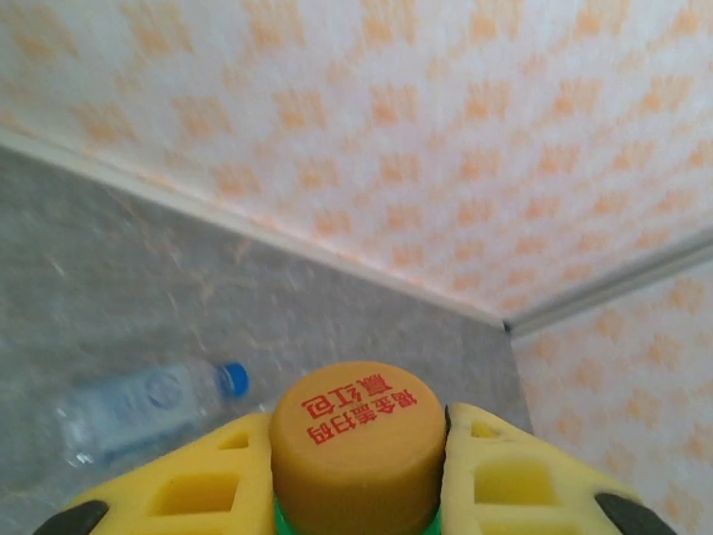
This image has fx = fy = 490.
Prompt: Is the orange-yellow cap @ [357, 450] nearer the camera than the spot at pixel [117, 179], or is it the reverse?
Response: The orange-yellow cap @ [357, 450]

Prompt: How far is the spot at pixel [649, 20] from where the picture was taken? (Unit: centimetres)
Response: 42.9 centimetres

Prompt: How far away does the spot at pixel [234, 98] sit from the point where this was shot? (Unit: centimetres)
Response: 46.4 centimetres

Prompt: From where this photo was taken, how far away is the spot at pixel [688, 382]? (Unit: centimetres)
Response: 72.7 centimetres

Prompt: For this image, determine the depth of the spot at pixel [217, 161]. (Unit: centimetres)
Response: 53.0 centimetres

Prompt: What is the distance between the camera and the spot at pixel [70, 286]? (Unit: centimetres)
Response: 42.2 centimetres

Prompt: I want to know how far the spot at pixel [172, 34] is from the camera. (Unit: centimetres)
Response: 40.3 centimetres

